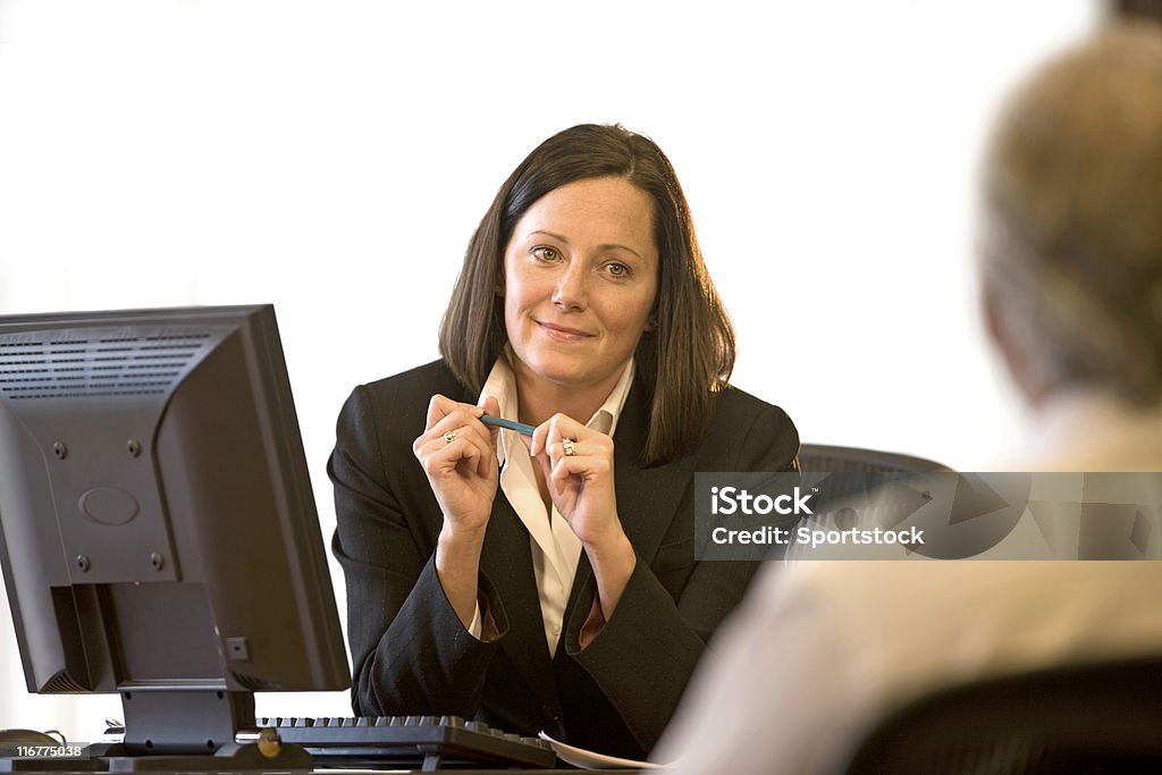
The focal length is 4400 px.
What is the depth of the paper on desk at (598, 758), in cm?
369.3
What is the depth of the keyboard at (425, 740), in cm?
368.9
